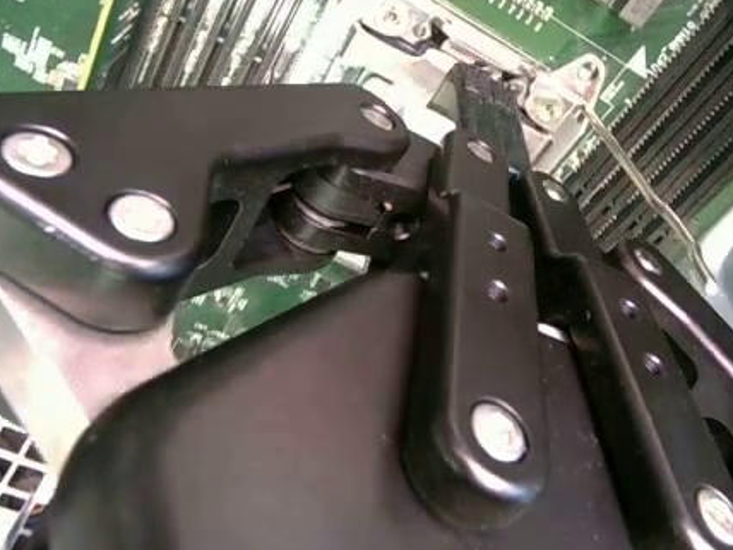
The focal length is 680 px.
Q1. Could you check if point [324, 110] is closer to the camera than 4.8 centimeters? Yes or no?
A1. no

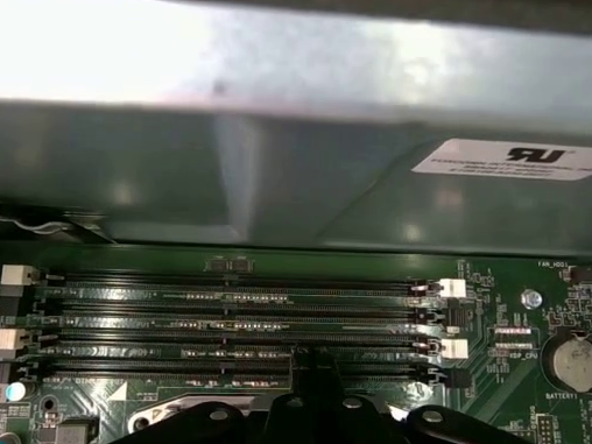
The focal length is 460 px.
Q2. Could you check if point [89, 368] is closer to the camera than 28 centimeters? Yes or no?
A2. yes

